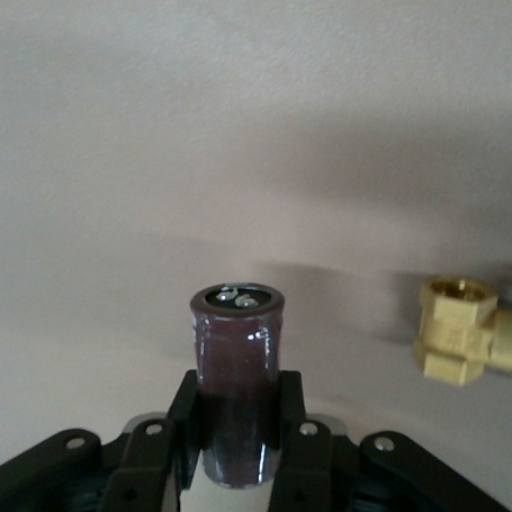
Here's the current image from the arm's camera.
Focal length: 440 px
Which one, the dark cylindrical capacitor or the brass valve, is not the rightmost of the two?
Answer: The dark cylindrical capacitor.
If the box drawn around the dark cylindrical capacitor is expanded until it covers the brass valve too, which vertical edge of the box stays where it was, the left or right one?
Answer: Left.
